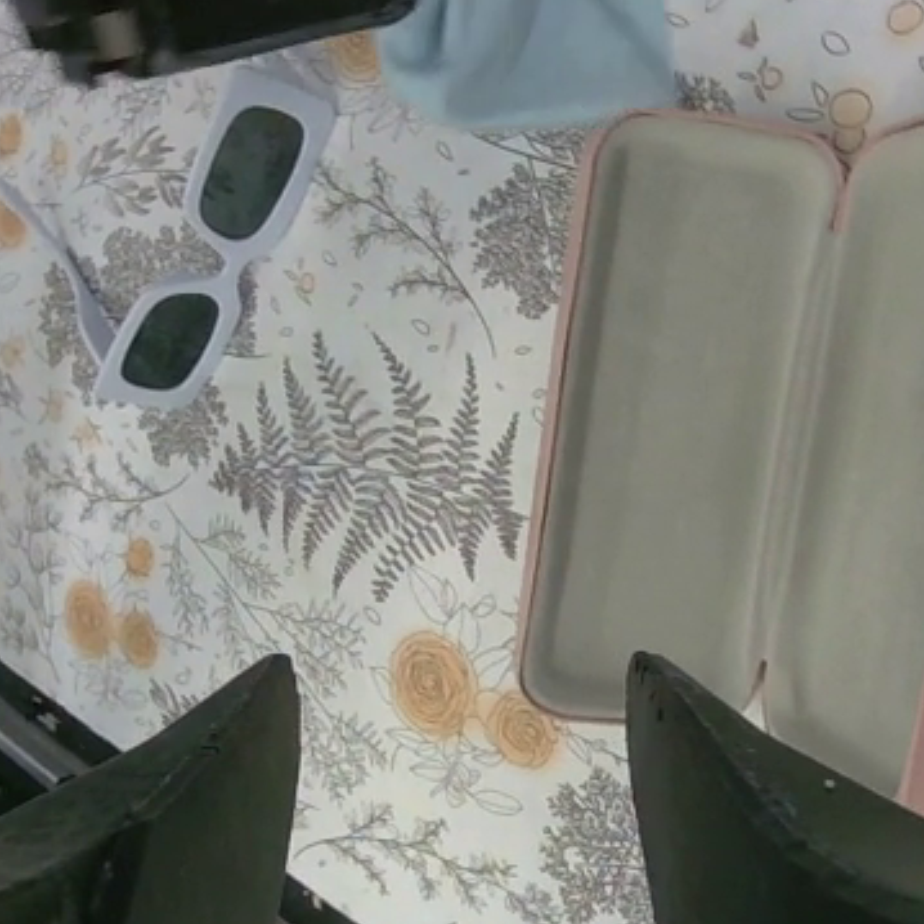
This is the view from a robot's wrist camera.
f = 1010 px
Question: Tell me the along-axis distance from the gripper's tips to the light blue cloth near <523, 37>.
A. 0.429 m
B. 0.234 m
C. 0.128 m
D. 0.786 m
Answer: B

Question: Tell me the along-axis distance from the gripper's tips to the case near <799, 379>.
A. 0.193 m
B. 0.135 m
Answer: B

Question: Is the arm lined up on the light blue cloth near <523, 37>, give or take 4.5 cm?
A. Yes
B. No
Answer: A

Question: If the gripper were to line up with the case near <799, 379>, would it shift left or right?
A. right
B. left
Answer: A

